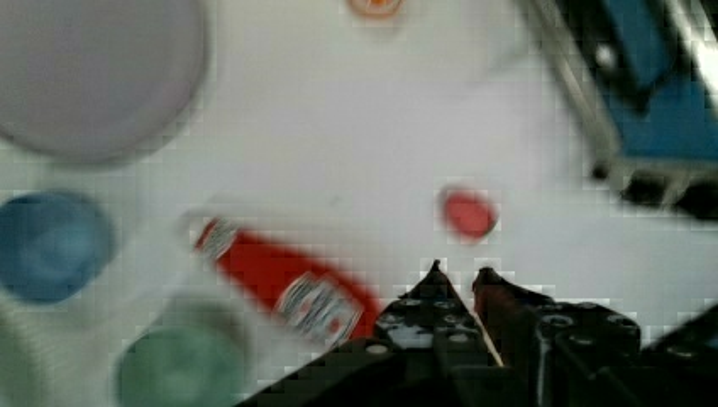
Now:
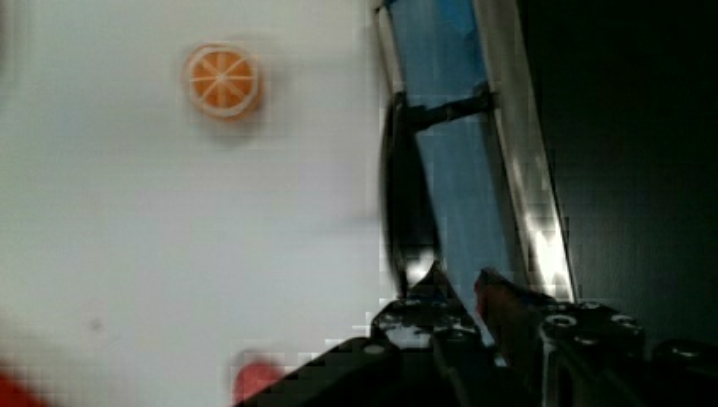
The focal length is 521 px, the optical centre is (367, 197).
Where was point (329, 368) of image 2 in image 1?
on the gripper
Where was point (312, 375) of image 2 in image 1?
on the gripper
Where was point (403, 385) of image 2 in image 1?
on the gripper
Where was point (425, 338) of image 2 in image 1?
on the gripper
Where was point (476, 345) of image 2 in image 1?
on the gripper
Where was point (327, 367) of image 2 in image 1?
on the gripper
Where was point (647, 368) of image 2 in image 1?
on the gripper
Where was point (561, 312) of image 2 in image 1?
on the gripper
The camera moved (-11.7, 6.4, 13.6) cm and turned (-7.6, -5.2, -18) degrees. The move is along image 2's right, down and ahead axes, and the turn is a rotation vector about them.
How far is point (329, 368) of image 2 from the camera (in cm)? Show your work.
Match in image 1: it moves with the camera, so can't triangulate
Estimated depth ≈ 9.9 cm
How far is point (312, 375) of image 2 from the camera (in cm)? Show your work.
Match in image 1: it moves with the camera, so can't triangulate
Estimated depth ≈ 9.7 cm
